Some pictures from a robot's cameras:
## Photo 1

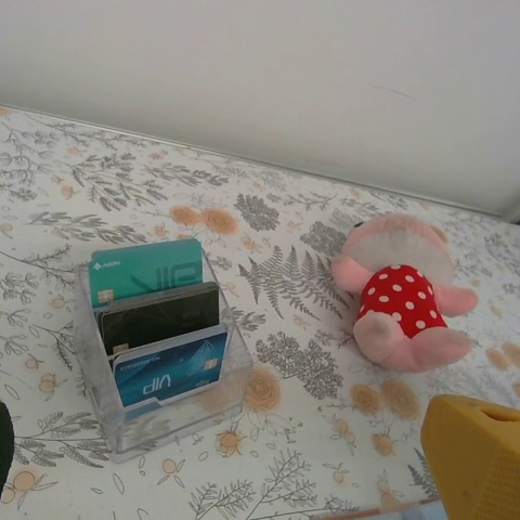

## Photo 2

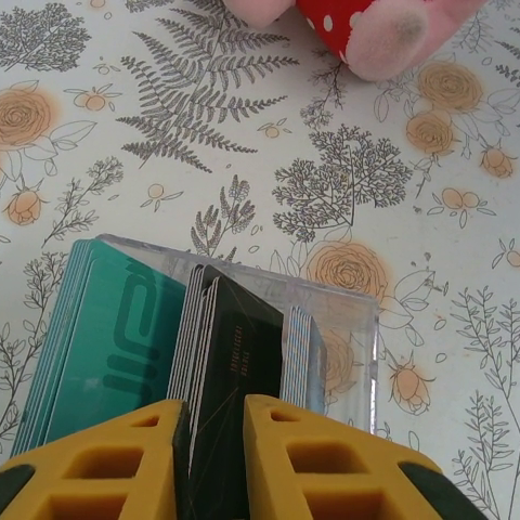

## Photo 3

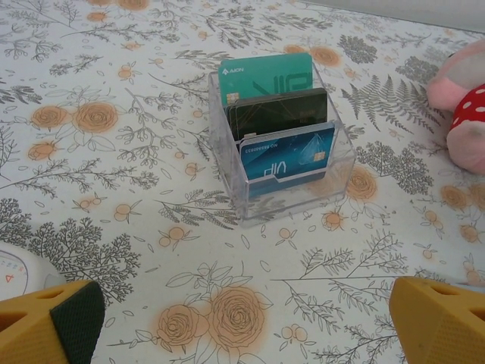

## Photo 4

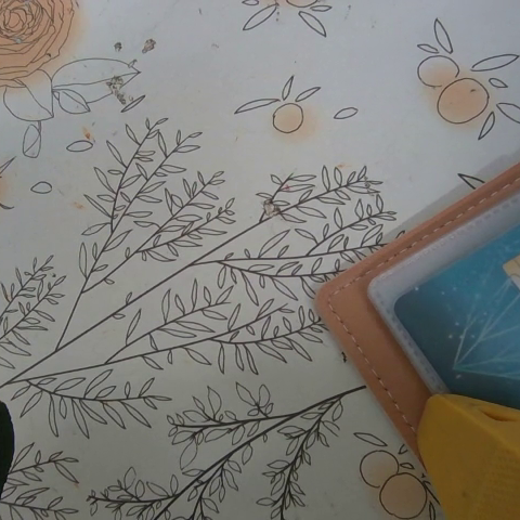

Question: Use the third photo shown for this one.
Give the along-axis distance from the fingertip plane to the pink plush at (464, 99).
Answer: 26.6 centimetres

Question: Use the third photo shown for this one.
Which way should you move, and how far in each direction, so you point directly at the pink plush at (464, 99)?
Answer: right: 24.3 centimetres / up: 1.4 centimetres

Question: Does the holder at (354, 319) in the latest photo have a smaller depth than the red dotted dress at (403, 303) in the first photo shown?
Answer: yes

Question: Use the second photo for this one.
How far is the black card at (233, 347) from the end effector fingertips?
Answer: 4.4 centimetres

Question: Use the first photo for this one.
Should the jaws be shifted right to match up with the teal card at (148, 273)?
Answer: no

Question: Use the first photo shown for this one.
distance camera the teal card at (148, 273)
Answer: 31.0 centimetres

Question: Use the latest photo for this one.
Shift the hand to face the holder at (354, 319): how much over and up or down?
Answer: right: 3.3 centimetres / up: 1.6 centimetres

